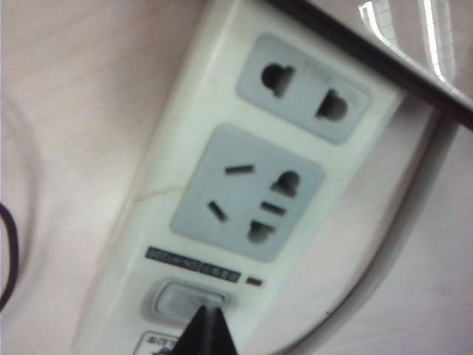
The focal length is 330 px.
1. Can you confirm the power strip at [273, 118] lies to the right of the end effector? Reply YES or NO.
YES
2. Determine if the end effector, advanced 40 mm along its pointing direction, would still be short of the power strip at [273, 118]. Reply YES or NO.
NO
